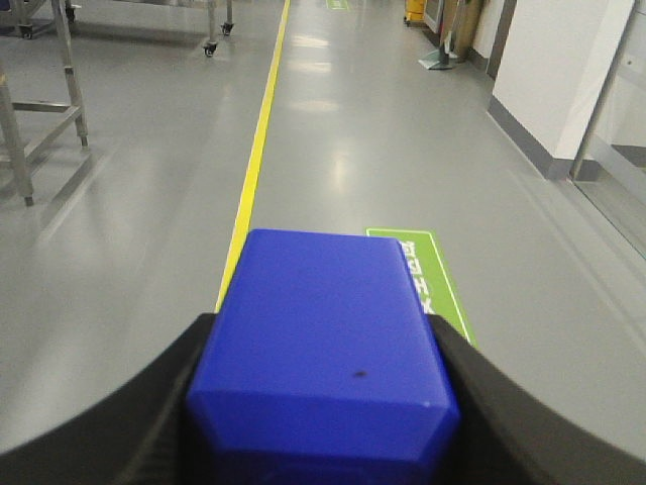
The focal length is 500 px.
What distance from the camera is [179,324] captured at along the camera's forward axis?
1465 mm

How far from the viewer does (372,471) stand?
0.266 feet

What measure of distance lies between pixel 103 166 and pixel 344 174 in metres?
1.082

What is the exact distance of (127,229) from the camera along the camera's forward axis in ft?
6.057

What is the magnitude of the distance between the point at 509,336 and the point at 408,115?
73.59 inches

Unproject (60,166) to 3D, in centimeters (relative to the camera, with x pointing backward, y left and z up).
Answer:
(-220.2, 114.7, 26.4)

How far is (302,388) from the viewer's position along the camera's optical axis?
3.41 inches

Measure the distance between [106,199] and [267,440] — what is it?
210.9 cm

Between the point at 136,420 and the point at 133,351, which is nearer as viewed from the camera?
the point at 136,420

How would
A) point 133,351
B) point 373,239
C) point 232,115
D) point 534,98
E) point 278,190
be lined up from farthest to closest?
point 232,115
point 534,98
point 278,190
point 133,351
point 373,239

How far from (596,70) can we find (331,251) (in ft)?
8.210

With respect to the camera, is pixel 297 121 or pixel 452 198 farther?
pixel 297 121

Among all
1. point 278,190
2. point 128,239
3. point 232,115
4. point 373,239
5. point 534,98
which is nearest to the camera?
point 373,239

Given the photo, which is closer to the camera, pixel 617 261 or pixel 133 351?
pixel 133 351

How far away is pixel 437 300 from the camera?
65.36 inches

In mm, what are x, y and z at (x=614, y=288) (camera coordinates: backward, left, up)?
(-1804, -1032, -219)

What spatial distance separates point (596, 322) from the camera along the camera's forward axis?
1.644 m

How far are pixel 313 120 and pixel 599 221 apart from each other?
155.9 centimetres

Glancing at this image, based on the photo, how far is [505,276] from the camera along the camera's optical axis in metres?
1.810

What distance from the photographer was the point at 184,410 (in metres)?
0.085

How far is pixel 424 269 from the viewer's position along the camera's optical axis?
1.803m

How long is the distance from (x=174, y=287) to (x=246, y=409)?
1598mm

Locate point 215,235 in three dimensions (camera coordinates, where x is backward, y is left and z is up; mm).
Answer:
(-1863, 401, -34)
